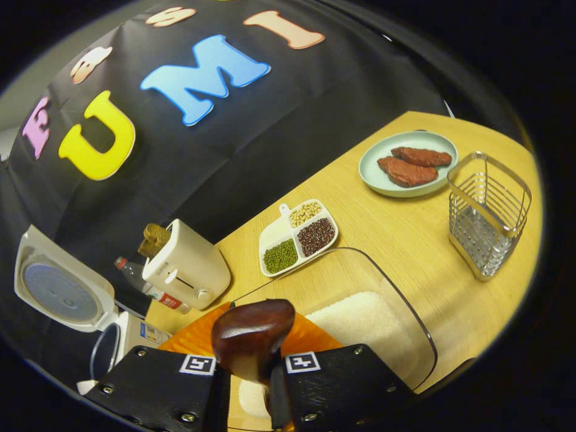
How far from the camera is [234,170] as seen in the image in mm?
553

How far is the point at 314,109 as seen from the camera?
510 millimetres

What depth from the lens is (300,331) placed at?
3.87 inches

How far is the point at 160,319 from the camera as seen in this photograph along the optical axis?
405 mm

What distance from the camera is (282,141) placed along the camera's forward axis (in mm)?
542

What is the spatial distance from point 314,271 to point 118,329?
330 millimetres

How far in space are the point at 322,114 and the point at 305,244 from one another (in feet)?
1.490

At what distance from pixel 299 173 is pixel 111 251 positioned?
2.625 feet

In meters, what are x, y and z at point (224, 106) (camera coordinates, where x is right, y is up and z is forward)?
(-0.163, 0.361, 0.462)

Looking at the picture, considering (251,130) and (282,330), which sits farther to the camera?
(251,130)

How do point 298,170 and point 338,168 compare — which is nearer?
point 338,168

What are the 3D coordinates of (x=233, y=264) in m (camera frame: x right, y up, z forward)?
(-0.120, -0.126, 0.421)

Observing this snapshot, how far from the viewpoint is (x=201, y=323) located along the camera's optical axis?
9.6cm

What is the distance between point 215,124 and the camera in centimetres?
48.1

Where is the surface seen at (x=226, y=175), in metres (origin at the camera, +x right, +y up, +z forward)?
(-0.180, 0.139, 0.553)

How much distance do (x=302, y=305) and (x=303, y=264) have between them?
74 millimetres

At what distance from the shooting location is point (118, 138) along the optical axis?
1.314 ft

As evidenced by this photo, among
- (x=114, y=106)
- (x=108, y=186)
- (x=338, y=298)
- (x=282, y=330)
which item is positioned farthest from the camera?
(x=108, y=186)

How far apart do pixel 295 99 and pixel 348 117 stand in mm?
176

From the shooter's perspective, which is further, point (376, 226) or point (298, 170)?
point (298, 170)

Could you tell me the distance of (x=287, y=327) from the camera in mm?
66

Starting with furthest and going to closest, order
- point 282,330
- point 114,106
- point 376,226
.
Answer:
point 114,106 > point 376,226 > point 282,330

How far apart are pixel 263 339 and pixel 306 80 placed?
0.660 metres
